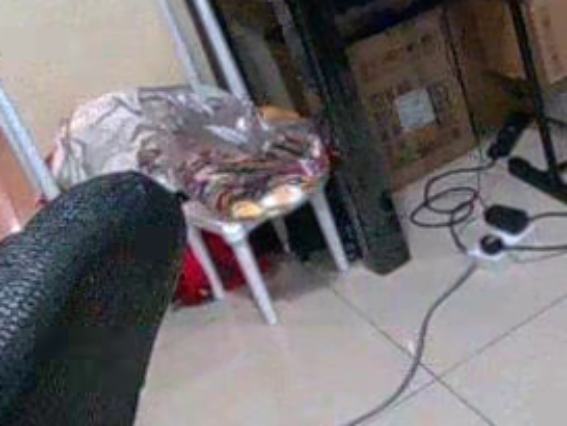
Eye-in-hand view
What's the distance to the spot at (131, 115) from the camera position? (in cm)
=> Around 194.9 cm.
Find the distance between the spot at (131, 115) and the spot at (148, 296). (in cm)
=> Around 189.9 cm.
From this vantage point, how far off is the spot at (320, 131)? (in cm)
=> It's roughly 170.9 cm from the lens.
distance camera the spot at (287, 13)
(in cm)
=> It's 157.3 cm away.
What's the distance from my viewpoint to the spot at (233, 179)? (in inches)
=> Depth: 65.2 in.
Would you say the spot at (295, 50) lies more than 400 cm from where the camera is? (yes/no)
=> No.
